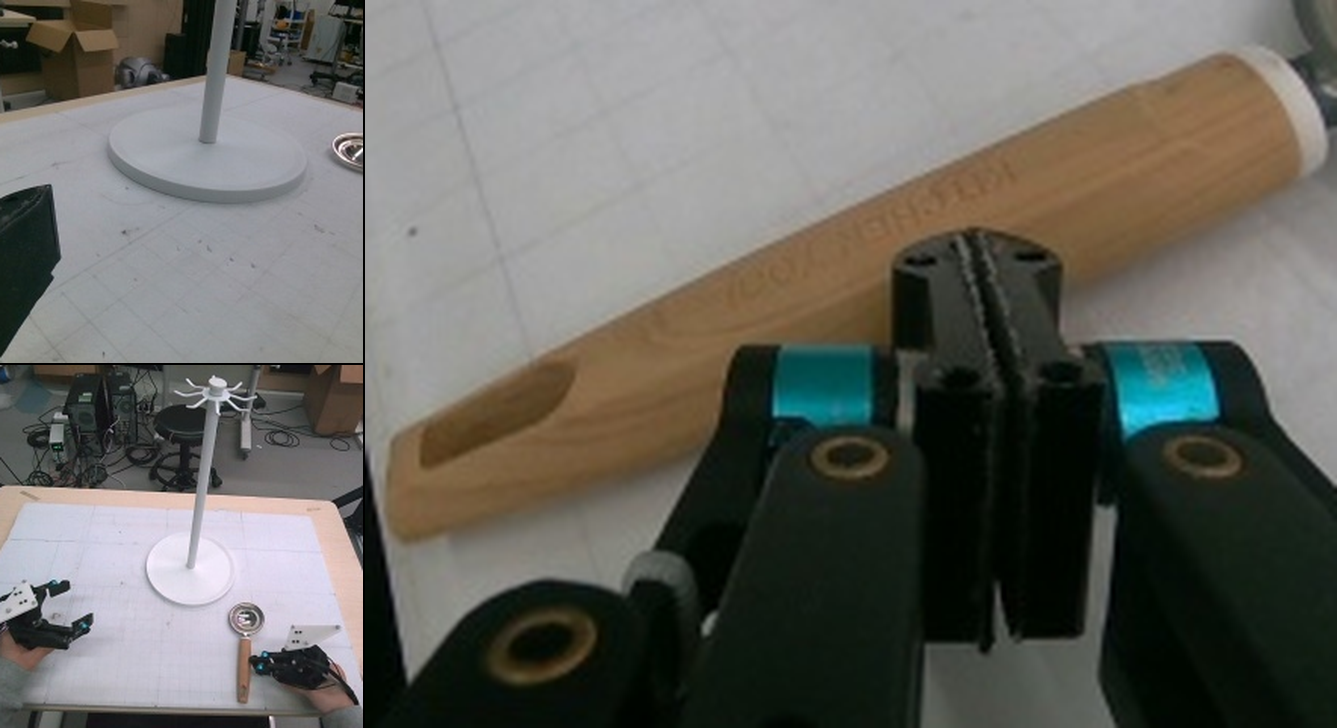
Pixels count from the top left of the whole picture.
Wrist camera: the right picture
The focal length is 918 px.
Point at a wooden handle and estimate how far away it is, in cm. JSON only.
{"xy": [867, 280], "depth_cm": 10.1}
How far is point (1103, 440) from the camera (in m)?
0.075
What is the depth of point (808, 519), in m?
0.062
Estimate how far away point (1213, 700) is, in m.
0.059
